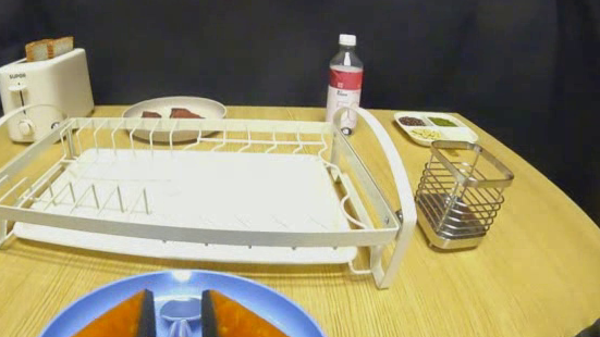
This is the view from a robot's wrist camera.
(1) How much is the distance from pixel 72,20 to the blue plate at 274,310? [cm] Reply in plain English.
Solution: Just about 87.8 centimeters.
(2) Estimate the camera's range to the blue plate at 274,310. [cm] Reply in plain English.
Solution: Maybe 24.5 centimeters.
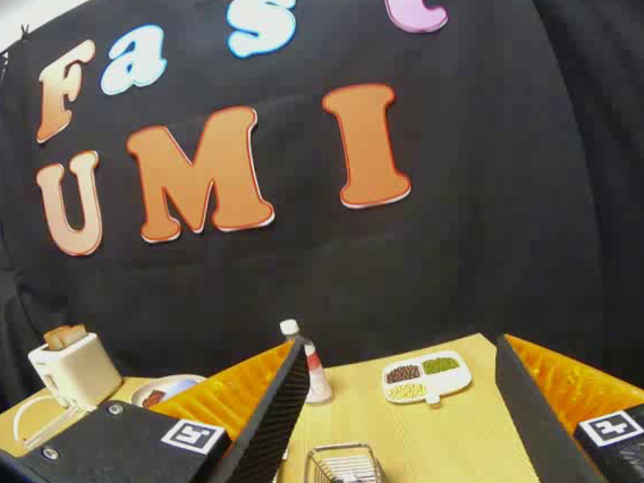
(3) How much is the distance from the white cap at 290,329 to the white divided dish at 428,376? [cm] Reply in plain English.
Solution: Just about 25.0 centimeters.
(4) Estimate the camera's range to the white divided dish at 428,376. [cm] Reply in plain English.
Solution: Maybe 58.7 centimeters.
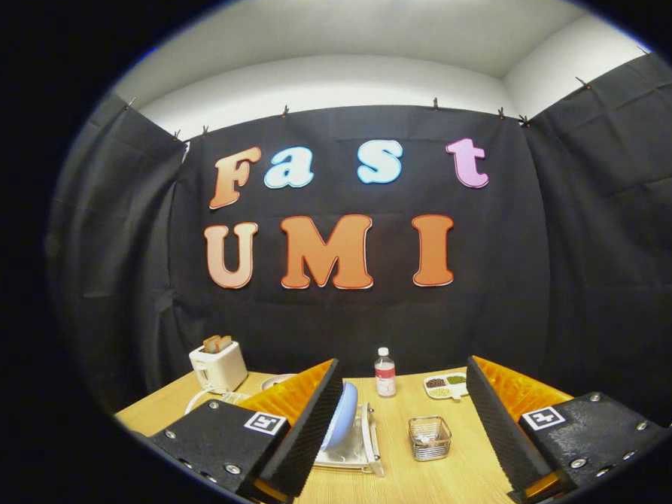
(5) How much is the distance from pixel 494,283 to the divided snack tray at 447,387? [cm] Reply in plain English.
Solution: Just about 49.6 centimeters.
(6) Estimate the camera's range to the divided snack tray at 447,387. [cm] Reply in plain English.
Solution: Maybe 57.9 centimeters.
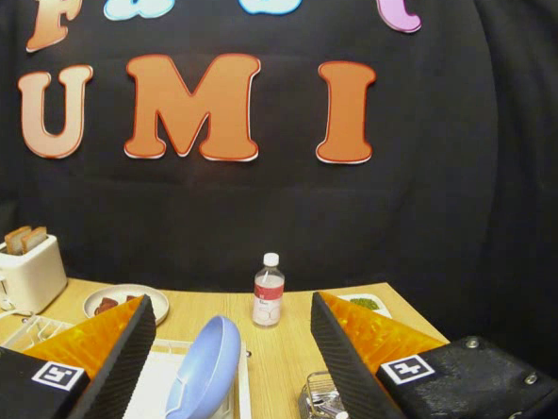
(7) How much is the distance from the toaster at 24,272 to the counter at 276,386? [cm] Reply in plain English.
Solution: Just about 53.9 centimeters.
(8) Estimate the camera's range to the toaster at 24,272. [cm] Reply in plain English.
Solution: Maybe 45.9 centimeters.
